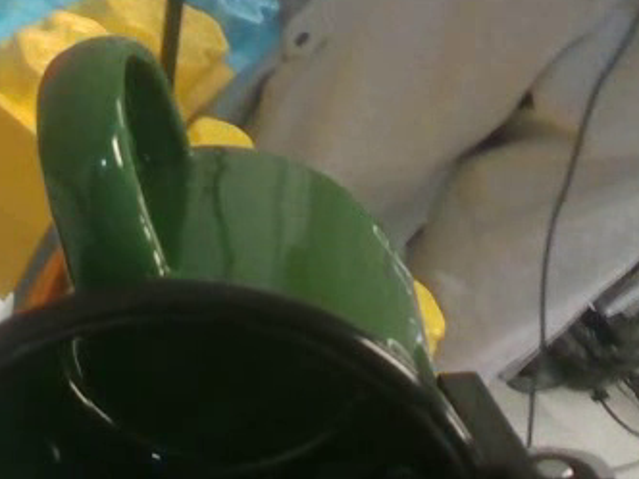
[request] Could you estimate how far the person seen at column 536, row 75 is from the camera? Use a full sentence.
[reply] The estimated depth of the person seen at column 536, row 75 from the camera is 109.4 centimeters.
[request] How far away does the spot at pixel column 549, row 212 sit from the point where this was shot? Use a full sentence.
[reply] Measured from the camera, the spot at pixel column 549, row 212 is 114.1 centimeters away.
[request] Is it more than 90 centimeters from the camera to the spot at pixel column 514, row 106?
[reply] Yes.
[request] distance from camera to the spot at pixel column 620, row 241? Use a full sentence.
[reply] The camera is separated from the spot at pixel column 620, row 241 by 114.2 centimeters.
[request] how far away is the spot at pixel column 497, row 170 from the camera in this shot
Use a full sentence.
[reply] The camera is separated from the spot at pixel column 497, row 170 by 116.2 centimeters.
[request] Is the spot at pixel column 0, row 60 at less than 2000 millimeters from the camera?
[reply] Yes.
